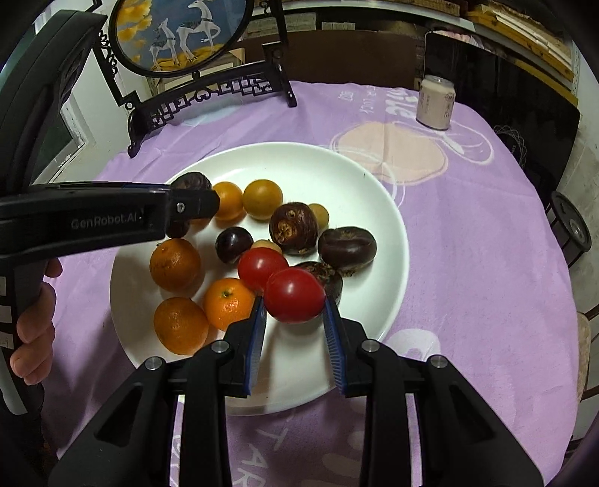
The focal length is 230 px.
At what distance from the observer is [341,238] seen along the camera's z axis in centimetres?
15.5

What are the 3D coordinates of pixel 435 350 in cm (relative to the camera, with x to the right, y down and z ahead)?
(9.9, 7.5, 13.0)

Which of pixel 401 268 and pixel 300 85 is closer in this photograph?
pixel 401 268

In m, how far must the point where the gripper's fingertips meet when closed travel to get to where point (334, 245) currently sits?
0.050

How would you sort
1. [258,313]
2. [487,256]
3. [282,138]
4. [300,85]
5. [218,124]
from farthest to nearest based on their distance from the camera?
[300,85] → [218,124] → [282,138] → [487,256] → [258,313]

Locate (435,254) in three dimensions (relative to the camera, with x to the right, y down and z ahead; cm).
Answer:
(12.1, 0.8, 17.4)

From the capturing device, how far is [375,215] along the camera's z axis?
7.14 inches

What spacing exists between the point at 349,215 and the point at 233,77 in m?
0.418

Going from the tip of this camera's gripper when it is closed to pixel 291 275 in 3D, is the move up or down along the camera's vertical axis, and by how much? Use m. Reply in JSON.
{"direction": "up", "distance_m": 0.021}

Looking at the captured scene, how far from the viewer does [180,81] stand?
968 mm

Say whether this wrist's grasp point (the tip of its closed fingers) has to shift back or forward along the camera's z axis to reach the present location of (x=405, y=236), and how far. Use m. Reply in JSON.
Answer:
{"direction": "forward", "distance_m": 0.023}

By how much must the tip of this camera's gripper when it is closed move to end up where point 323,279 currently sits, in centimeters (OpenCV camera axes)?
(1.6, -1.4, 1.6)

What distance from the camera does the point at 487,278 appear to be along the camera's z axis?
15.0 cm

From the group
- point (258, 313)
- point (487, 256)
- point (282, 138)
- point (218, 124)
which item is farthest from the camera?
point (218, 124)

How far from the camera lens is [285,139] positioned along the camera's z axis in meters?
0.313

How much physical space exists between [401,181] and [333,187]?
0.082 meters

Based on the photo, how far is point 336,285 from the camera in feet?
0.477

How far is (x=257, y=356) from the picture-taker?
85mm

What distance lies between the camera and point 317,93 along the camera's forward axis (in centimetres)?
42.7

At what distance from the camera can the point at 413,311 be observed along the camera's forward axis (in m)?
0.151

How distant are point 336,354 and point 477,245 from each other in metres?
0.186

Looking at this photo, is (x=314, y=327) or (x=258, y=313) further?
(x=314, y=327)

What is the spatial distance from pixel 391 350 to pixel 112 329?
0.797 feet

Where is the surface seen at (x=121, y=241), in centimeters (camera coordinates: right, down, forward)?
(-6.2, -0.1, 6.5)

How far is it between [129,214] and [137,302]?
0.464 feet

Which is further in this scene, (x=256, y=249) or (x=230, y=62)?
(x=230, y=62)

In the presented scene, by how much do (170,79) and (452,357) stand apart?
5.298ft
